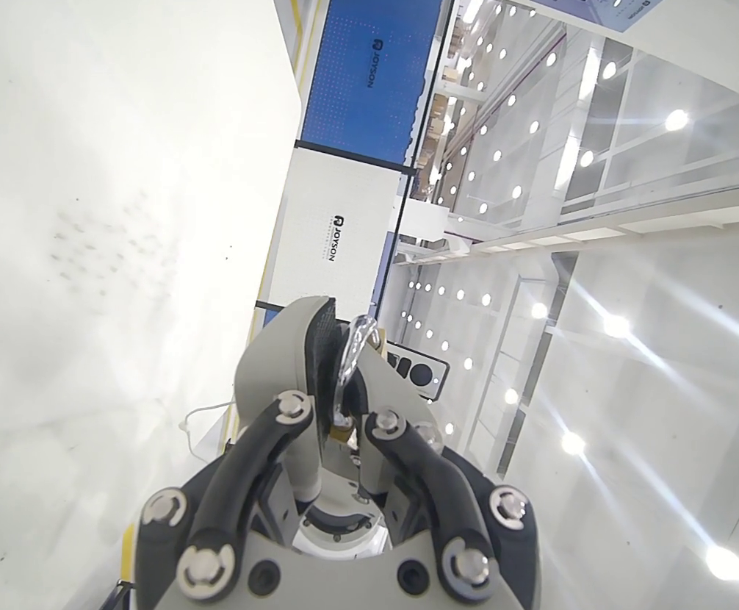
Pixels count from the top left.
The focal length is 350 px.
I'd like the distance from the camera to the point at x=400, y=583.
I'd say 5.7 centimetres.
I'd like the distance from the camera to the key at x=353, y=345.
I'd say 11.8 centimetres.
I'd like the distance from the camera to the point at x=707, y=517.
I'd say 285.5 centimetres.
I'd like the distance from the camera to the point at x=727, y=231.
I'd say 321.0 centimetres.
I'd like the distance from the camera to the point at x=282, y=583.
I'd say 5.4 centimetres.
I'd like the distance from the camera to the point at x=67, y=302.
I'd say 18.7 centimetres.
